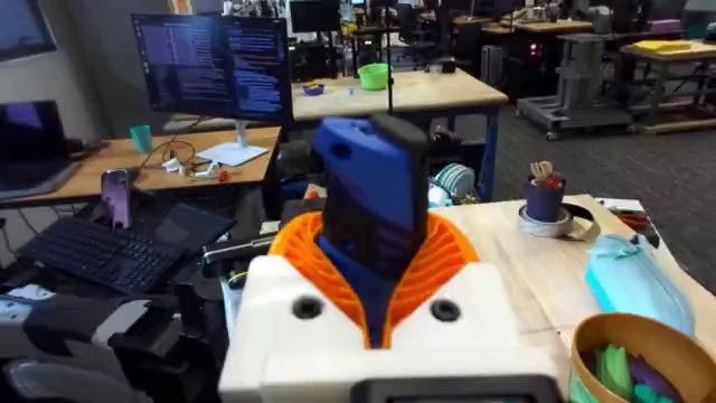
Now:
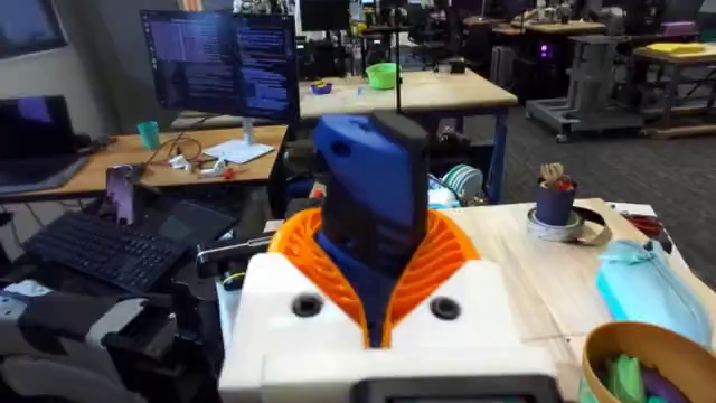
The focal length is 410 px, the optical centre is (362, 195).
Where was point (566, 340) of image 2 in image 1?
[557, 333]
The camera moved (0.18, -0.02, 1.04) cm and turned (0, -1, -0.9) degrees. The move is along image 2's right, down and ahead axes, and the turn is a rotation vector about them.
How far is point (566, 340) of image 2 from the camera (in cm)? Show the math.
In image 1: (557, 333)
Lens distortion: small
With the camera's turn undone = (557, 333) rotated by (0, 1, 0.9) degrees = (564, 337)
Disparity in y = 337 − 340 = -3 px, too small to triangulate
Estimated depth ≈ 51.1 cm
